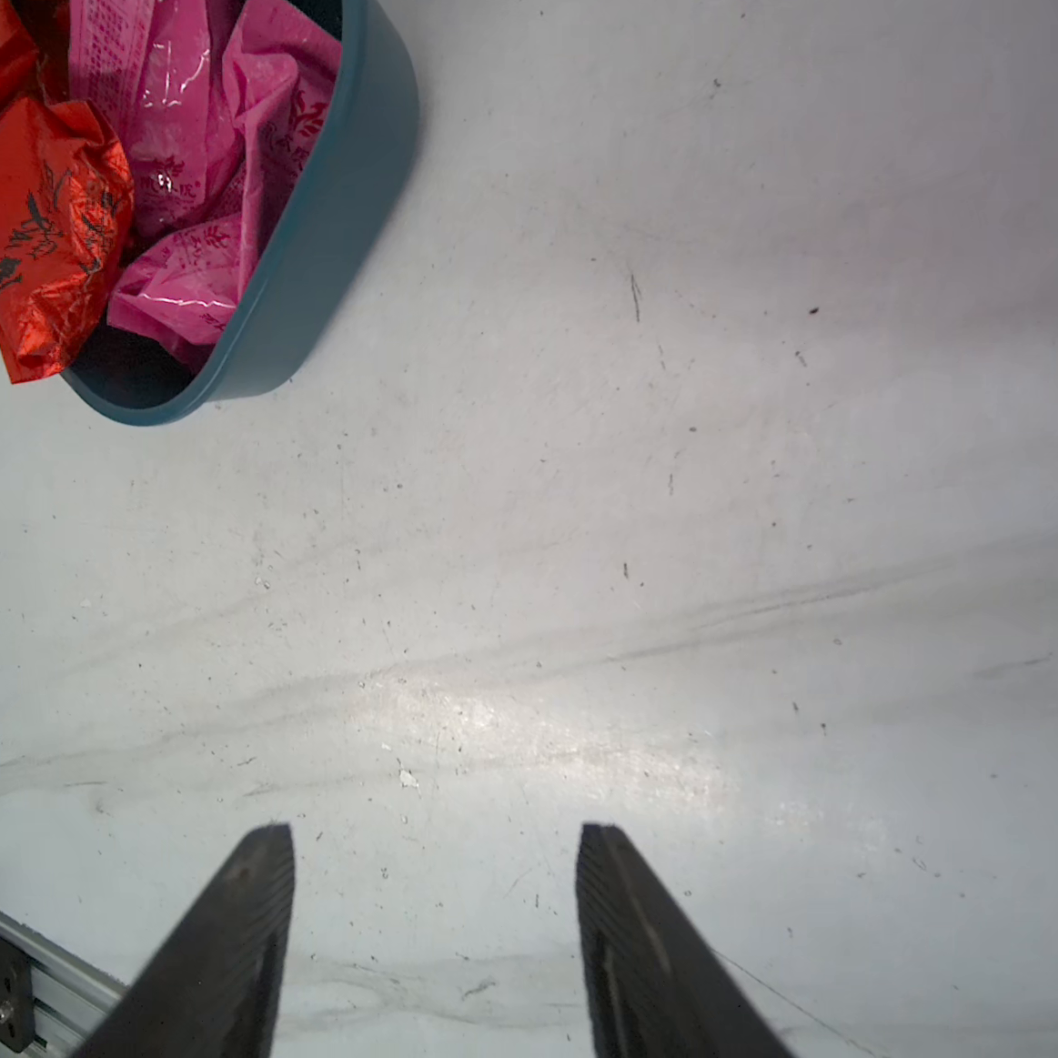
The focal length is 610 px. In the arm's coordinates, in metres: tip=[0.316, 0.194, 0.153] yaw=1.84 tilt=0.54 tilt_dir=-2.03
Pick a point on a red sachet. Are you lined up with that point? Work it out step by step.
Red sachet: at (48, 196)
Spot straight below the gripper: (599, 623)
Error right in the picture ≈ -0.162 m
Error up in the picture ≈ 0.131 m
Picture right, in the arm's axes = (cos(yaw), sin(yaw)) = (cos(1.84), sin(1.84)) = (-0.266, 0.964)
Picture up, in the arm's axes = (-sin(yaw), cos(yaw)) = (-0.964, -0.266)
Move = error right × picture right + error up × picture up = -0.162 × (-0.266, 0.964) + 0.131 × (-0.964, -0.266) = (-0.083, -0.191) m
New position = tip + move = (0.316, 0.194) + (-0.083, -0.191) = (0.233, 0.003) m
Length of the move = √((-0.083)² + (-0.191)²) = 0.208 m
Lined up (within 0.02 m)? 0.208 ≥ 0.02, so no
